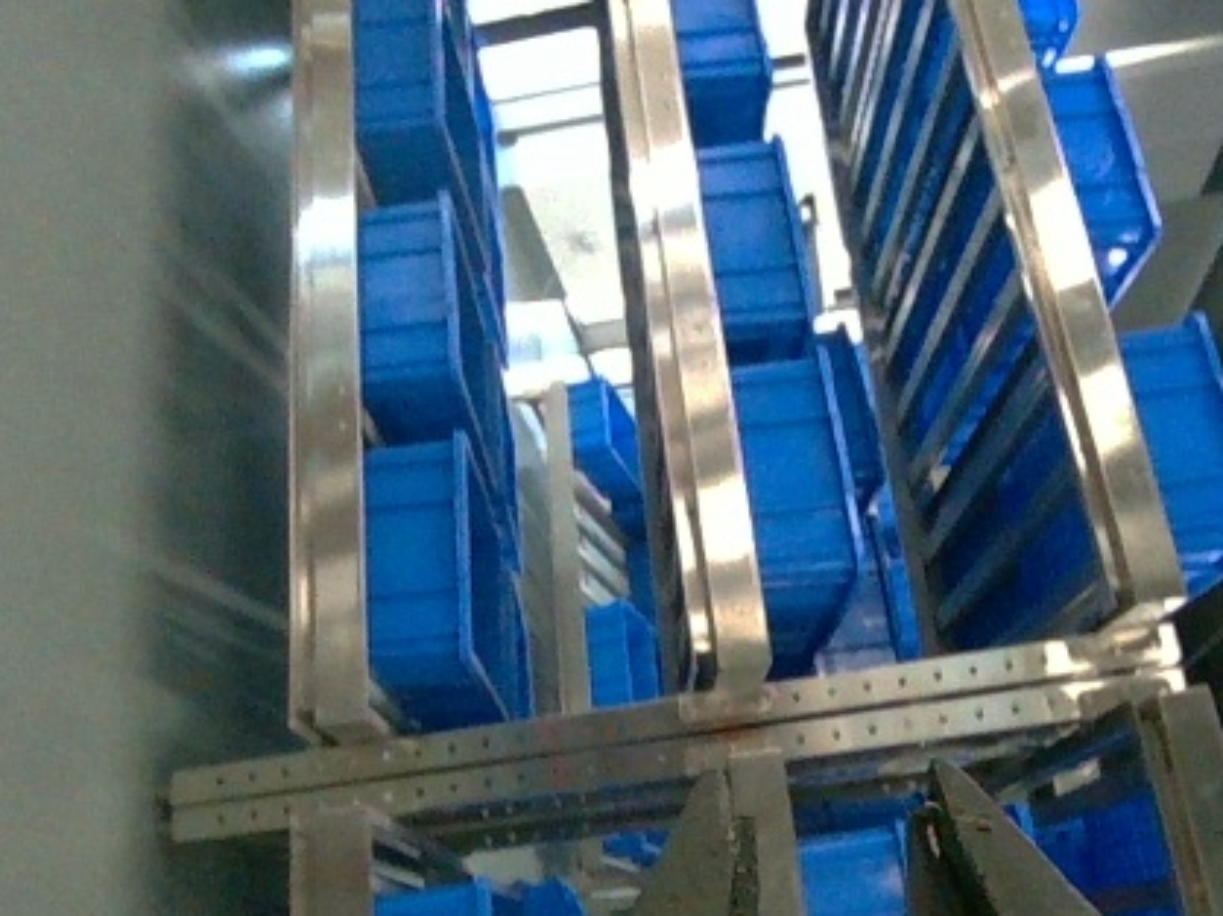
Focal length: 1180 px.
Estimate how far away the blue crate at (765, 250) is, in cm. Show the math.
Real size ≈ 14.3 cm
Edges: (711, 260), (803, 244)
Apparent size = √((803 − 711)² + (260 − 244)²) = 93 px
Depth = focal length × real size / apparent size = 1180 × 14.3 / 93 = 181.4 cm
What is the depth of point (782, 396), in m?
1.71
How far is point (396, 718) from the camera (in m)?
1.75
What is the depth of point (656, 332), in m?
1.68
